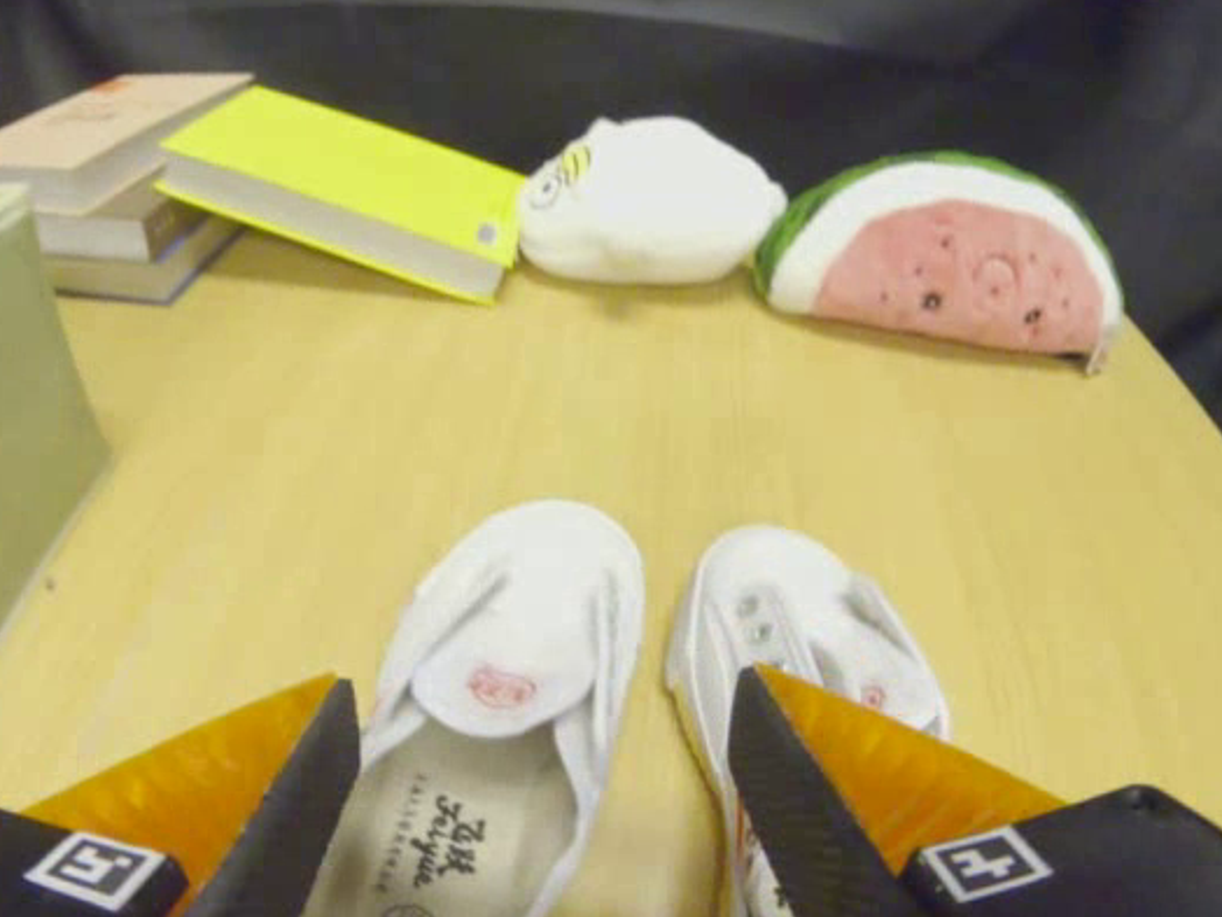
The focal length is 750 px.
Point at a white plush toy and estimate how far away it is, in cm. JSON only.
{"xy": [649, 199], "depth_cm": 50.1}
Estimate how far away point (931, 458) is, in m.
0.386
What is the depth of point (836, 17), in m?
0.617
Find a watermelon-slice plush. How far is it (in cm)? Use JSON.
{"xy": [943, 257], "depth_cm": 45.6}
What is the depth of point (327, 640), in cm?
27.8
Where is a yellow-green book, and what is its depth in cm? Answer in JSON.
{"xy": [353, 187], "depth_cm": 49.9}
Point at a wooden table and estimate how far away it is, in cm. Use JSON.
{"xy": [1015, 502], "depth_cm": 35.4}
